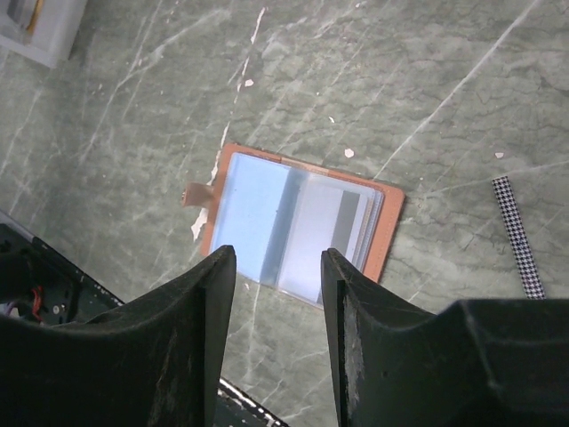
Input: How much farther than the surface at 362,366 is the surface at 313,34 from the camera?
Output: around 20.0cm
Input: How much farther than the surface at 243,411 is the surface at 121,153 from the camera?
Output: around 7.4cm
Input: How much farther than the surface at 193,392 is the surface at 28,212 from the camera?
Output: around 37.3cm
Input: the depth at the surface at 256,51?
Output: around 29.8cm
Input: how far away is the surface at 256,51 from the surface at 243,411
Output: around 31.3cm
Input: How far are the surface at 28,212 and the surface at 362,366 from each other?
Output: around 54.0cm
Input: How long would a straight line from the surface at 121,153 to the surface at 193,392 be?
Output: around 34.4cm
